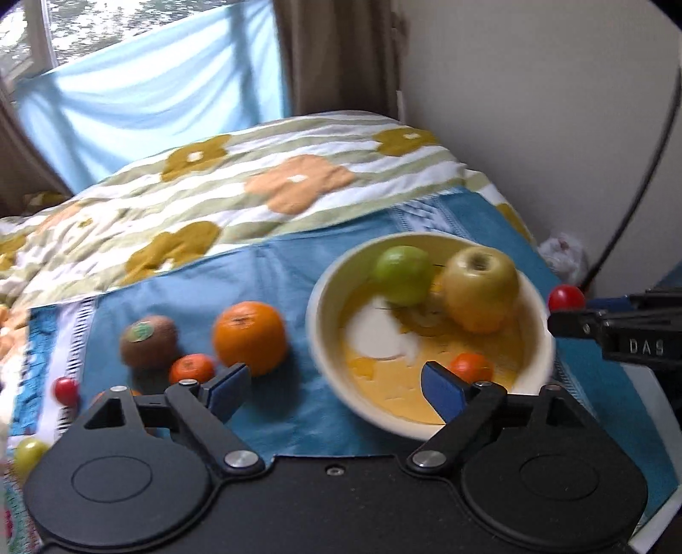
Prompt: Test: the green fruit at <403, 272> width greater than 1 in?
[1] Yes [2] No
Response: [1] Yes

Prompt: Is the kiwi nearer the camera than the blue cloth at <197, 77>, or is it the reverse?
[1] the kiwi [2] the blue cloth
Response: [1] the kiwi

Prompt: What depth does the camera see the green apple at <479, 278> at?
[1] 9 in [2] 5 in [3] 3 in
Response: [1] 9 in

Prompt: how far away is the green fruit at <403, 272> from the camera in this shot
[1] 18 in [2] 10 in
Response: [2] 10 in

